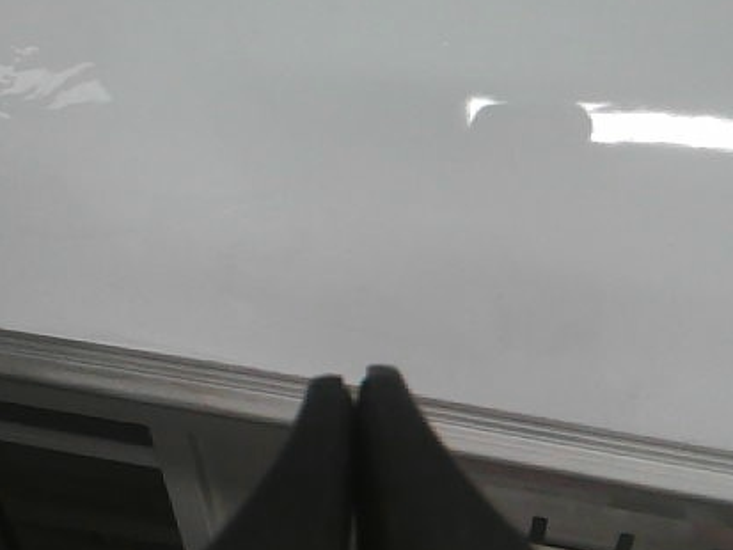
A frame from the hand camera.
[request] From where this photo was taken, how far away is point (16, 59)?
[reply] It's 33.0 centimetres away.
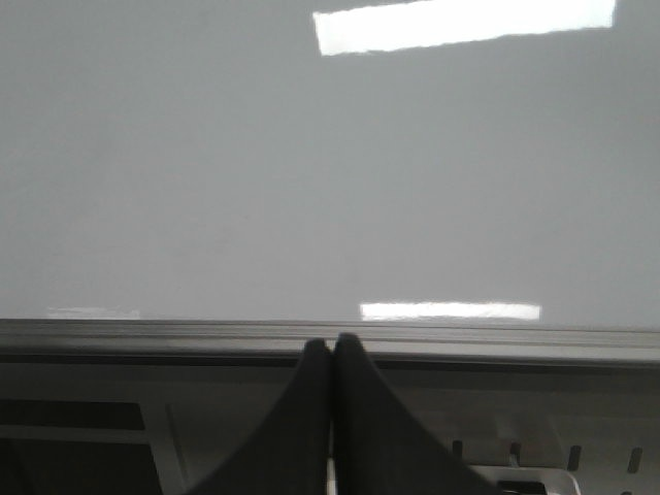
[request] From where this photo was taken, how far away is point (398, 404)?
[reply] It's 8.5 centimetres away.
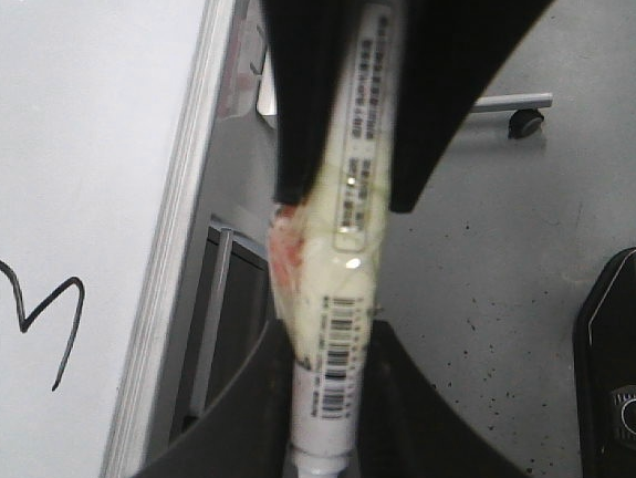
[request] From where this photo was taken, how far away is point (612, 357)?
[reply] It's 81.8 centimetres away.
